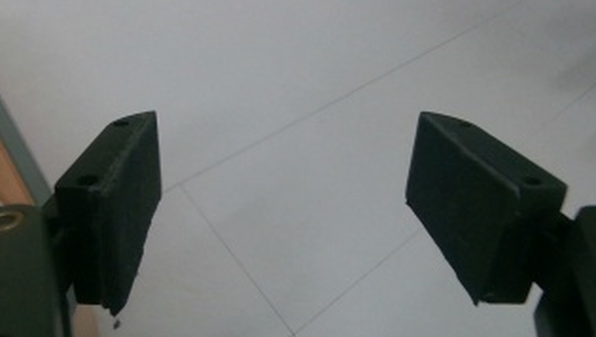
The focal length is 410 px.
Seen from the camera, pixel x=277, y=2 lies at a depth of 31.0 centimeters.
The depth of pixel x=188, y=303 is 17.2 centimeters.
When pixel x=123, y=283 and pixel x=506, y=72 are compared by camera distance, the farther is pixel x=506, y=72.
